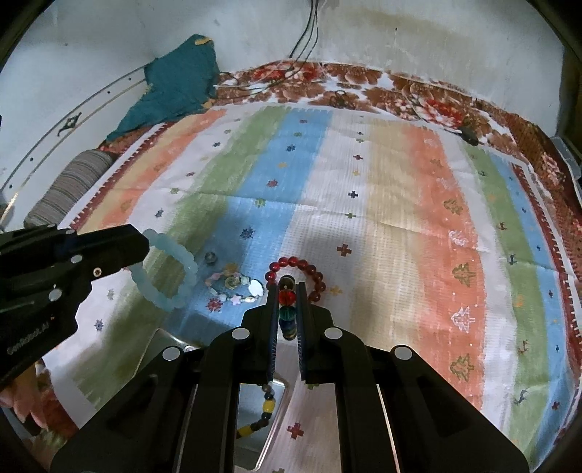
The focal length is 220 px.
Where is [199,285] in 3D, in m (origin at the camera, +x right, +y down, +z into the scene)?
(-0.123, 0.064, 0.281)

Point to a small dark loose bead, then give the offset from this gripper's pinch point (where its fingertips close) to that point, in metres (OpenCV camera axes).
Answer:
[210, 257], offset (-0.116, -0.008, 0.177)

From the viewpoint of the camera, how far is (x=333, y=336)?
7.5cm

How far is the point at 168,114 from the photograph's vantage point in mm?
646

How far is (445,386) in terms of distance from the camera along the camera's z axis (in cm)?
4.5

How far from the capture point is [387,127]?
0.492 metres

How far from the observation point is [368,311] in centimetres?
24.1

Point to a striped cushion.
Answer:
[69,189]

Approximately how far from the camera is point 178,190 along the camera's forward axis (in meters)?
0.399

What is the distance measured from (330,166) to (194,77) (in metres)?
0.776

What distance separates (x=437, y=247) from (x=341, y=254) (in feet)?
0.496

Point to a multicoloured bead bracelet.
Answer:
(287, 306)

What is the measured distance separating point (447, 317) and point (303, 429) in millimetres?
217

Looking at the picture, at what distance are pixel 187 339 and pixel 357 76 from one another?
908 millimetres

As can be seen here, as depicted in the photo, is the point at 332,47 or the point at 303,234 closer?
the point at 303,234

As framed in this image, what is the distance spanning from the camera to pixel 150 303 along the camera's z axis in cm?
26.0

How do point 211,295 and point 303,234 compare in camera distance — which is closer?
point 211,295

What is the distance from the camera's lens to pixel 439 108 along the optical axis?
53.1 cm

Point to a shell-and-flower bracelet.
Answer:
(236, 287)

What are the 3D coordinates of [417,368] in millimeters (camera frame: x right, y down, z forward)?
(41, 42, 55)

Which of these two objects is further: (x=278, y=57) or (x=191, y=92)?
(x=278, y=57)
